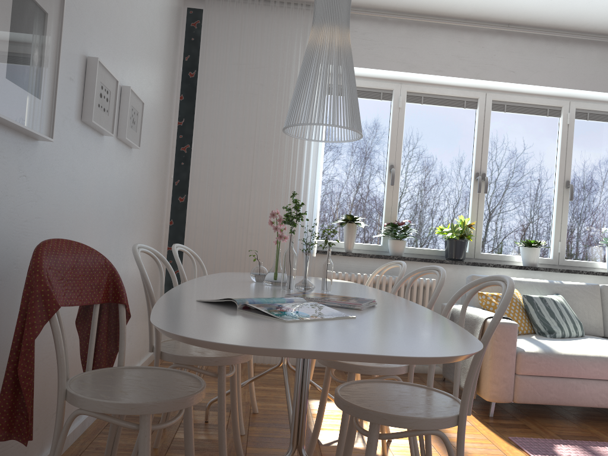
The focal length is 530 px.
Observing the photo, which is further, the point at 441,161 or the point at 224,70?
the point at 441,161

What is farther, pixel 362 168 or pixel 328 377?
pixel 362 168

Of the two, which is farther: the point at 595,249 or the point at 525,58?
the point at 595,249

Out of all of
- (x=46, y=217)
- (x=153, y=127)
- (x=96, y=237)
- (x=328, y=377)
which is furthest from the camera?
(x=153, y=127)

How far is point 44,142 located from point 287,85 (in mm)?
2584

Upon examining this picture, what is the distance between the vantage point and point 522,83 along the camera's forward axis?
4.39 meters

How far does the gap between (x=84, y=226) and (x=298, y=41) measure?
256 centimetres

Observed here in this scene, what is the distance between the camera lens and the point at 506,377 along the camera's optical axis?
318 centimetres

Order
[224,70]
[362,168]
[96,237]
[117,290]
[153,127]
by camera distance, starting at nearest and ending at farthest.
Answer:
[117,290] < [96,237] < [153,127] < [224,70] < [362,168]

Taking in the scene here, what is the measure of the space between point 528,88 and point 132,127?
3.35 metres

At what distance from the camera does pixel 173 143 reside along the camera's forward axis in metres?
4.19

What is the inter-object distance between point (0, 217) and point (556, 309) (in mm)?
3467

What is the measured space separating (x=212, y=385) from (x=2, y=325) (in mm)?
1961

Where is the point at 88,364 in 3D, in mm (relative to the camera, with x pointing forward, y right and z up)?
(1670, -683, -405)

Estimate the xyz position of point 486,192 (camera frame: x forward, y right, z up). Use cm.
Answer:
(450, 156, 38)

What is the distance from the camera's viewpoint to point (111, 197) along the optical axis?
2.71m

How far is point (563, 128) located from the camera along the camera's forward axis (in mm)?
4636

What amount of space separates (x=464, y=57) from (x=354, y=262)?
6.31ft

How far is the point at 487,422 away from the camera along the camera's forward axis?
313cm

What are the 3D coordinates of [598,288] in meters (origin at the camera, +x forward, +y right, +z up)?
(4.09, 2.28, -0.40)

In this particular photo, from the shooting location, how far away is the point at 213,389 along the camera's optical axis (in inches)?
133

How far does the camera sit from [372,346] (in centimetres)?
106

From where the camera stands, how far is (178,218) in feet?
13.8
